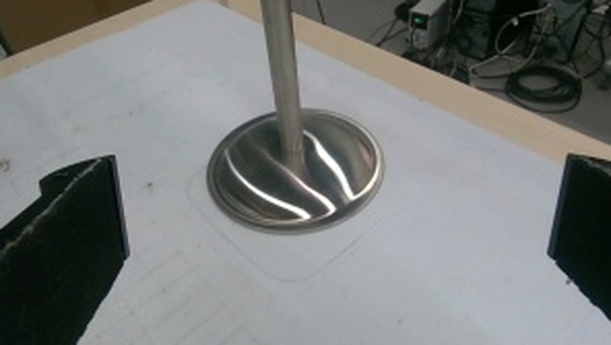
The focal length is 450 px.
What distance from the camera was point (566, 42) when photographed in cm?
151.9

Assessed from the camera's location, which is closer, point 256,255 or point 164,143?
point 256,255

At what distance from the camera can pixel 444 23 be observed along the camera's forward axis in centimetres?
167.2

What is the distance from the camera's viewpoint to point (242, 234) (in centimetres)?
32.7

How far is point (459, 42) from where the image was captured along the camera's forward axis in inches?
65.14

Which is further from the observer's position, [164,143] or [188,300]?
[164,143]

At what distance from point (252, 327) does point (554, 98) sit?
146.4 cm

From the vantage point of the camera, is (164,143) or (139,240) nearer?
(139,240)

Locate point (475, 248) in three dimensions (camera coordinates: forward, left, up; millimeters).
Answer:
(303, -112, -50)

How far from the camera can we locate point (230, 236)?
1.070 ft

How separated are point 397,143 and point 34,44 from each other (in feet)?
6.22

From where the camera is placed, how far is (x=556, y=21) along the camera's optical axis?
4.870 feet

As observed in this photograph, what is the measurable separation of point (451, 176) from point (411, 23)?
1.45m

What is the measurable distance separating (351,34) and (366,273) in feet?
5.65

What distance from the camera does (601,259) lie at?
0.263 feet

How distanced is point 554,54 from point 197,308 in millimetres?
1654

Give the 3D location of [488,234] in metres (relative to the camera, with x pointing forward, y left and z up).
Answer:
(0.310, -0.124, -0.042)

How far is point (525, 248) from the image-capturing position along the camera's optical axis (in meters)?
0.30

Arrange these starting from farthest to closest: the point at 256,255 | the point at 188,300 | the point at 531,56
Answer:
the point at 531,56 > the point at 256,255 > the point at 188,300

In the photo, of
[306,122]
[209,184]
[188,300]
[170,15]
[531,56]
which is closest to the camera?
[188,300]

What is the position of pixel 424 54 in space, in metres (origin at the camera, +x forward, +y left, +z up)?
(1.654, -0.436, 0.435)

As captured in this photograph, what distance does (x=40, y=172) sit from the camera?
396mm

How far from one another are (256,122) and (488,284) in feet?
0.78
